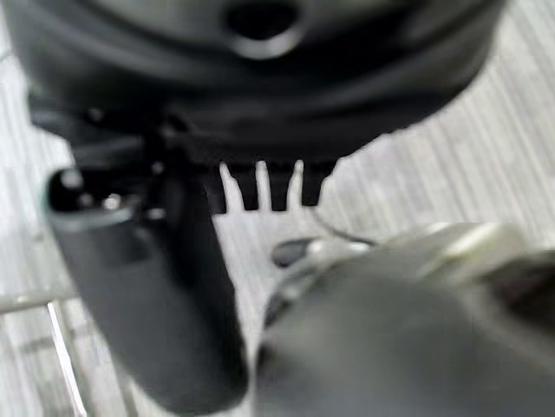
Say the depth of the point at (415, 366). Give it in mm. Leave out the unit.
88
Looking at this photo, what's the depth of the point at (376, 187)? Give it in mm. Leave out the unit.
610
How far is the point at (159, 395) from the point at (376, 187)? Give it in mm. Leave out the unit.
607
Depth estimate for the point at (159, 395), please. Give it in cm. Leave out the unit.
8.3
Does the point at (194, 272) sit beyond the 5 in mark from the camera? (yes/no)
no
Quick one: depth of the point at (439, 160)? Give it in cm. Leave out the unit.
60.0
